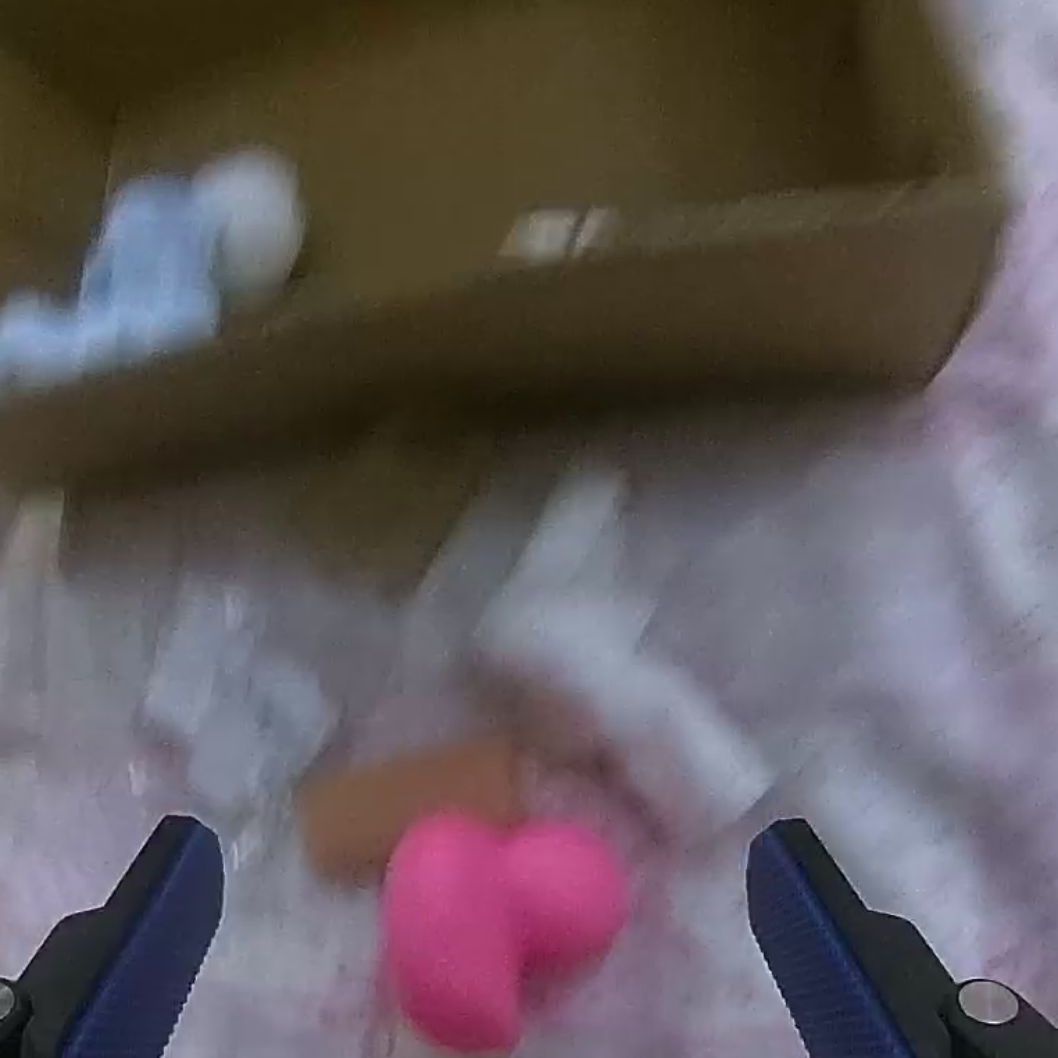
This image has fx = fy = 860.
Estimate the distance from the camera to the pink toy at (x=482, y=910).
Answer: About 13.6cm
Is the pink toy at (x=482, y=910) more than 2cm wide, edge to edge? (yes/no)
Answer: Yes
